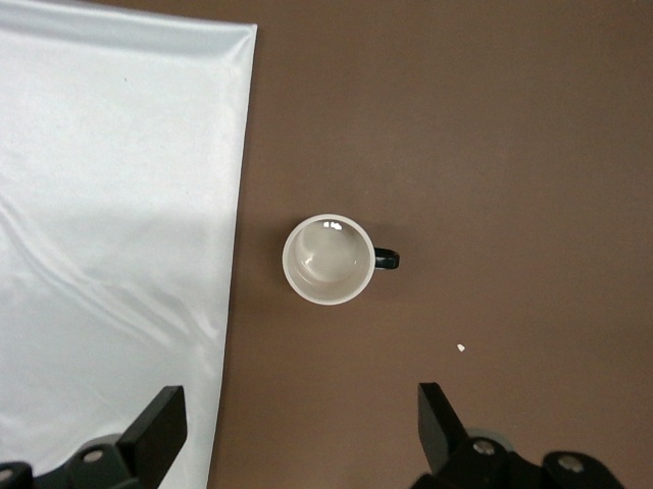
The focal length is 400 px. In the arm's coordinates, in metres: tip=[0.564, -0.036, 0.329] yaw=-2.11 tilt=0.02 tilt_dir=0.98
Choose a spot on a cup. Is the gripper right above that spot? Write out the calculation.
Cup: at (332, 259)
Spot straight below the gripper: (323, 264)
Error right in the image ≈ 0.011 m
Error up in the image ≈ 0.007 m
Image right, in the arm's axes = (cos(yaw), sin(yaw)) = (cos(-2.11), sin(-2.11)) = (-0.513, -0.858)
Image up, in the arm's axes = (-sin(yaw), cos(yaw)) = (0.858, -0.513)
Move = error right × image right + error up × image up = 0.011 × (-0.513, -0.858) + 0.007 × (0.858, -0.513) = (0.000, -0.013) m
Target = tip + move = (0.564, -0.036) + (0.000, -0.013) = (0.564, -0.049) m
Distance to move = √(0.000² + (-0.013)²) = 0.013 m
Lined up (within 0.02 m)? 0.013 < 0.02, so yes
